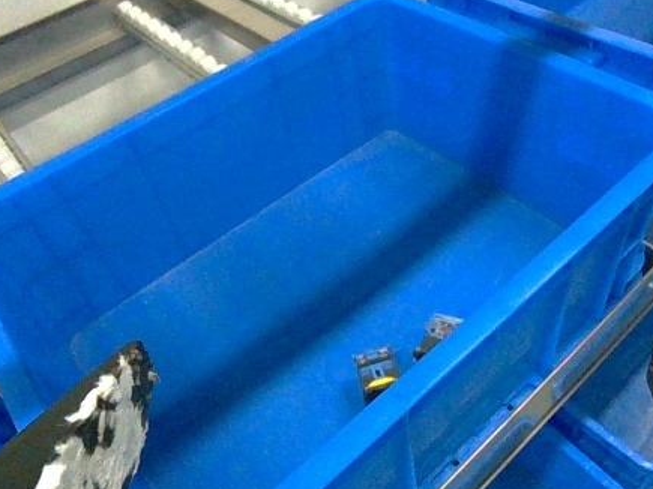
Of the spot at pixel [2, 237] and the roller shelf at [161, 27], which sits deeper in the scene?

The roller shelf at [161, 27].

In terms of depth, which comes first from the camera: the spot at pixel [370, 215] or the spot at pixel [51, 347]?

The spot at pixel [51, 347].

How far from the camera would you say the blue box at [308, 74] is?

Approx. 55.1 cm.

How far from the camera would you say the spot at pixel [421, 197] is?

Approx. 59.9 cm.

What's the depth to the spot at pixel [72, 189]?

Approx. 46.1 cm.

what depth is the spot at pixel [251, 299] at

Approx. 54.6 cm.

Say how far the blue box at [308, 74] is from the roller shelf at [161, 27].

Approx. 50.4 cm.

